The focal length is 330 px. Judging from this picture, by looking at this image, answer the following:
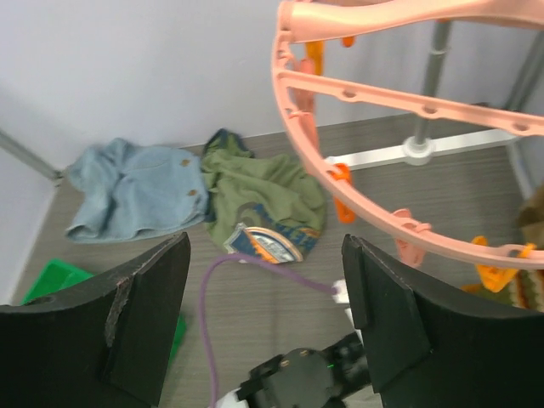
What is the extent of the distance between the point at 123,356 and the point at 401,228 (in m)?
0.188

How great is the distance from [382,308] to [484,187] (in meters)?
0.621

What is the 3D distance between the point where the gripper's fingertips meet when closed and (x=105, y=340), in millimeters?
82

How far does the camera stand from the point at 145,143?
0.867 m

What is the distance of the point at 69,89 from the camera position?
0.717 meters

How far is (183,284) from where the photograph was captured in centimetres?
14.0

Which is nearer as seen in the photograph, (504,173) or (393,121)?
(504,173)

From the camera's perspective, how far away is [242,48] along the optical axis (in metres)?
0.617

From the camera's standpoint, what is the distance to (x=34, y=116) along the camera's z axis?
79.3 cm

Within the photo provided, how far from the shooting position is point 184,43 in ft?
2.005

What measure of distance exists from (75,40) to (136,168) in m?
0.288

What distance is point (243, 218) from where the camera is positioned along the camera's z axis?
25.13 inches

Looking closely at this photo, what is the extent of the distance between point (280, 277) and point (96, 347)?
0.572 metres

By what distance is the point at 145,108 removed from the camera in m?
0.757

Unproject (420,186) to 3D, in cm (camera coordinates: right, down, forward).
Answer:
(28.6, -3.3, 64.5)

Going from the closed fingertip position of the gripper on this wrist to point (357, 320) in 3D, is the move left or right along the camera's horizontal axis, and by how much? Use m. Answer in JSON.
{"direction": "right", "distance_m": 0.037}

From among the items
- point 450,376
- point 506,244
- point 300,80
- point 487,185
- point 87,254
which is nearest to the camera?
point 450,376

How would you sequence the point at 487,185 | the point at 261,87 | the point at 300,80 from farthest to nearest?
the point at 261,87
the point at 487,185
the point at 300,80

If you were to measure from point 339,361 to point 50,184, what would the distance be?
99.4cm

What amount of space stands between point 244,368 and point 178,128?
557mm

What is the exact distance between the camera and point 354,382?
0.360 m

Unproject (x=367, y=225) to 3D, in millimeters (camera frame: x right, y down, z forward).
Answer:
(181, 42, 641)

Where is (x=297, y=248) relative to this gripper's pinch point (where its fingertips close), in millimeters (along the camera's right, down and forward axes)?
(46, 64, 463)

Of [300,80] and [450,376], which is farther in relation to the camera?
[300,80]

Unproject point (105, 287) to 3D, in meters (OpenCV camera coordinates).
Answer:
(-0.043, 0.022, 0.085)

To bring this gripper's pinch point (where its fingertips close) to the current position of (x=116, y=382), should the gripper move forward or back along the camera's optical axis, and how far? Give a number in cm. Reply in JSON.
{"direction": "back", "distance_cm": 6.7}

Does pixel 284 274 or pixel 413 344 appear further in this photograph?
pixel 284 274
